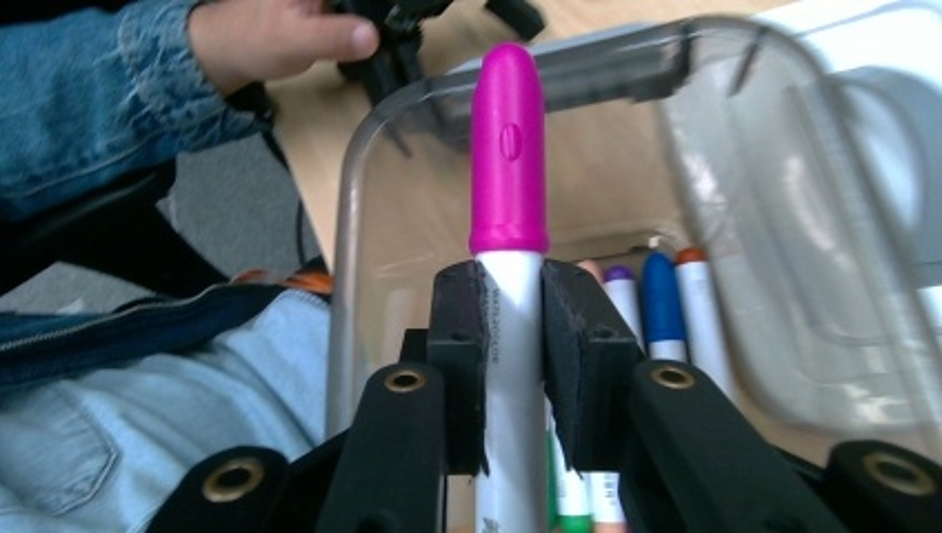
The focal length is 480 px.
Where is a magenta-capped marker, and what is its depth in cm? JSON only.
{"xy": [507, 154], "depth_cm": 10.2}
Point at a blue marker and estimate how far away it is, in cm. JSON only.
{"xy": [665, 332], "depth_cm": 23.5}
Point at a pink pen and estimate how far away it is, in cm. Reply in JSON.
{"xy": [507, 243], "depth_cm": 9.7}
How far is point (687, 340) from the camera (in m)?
0.24
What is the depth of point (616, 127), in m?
0.30
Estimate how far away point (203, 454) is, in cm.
27.9
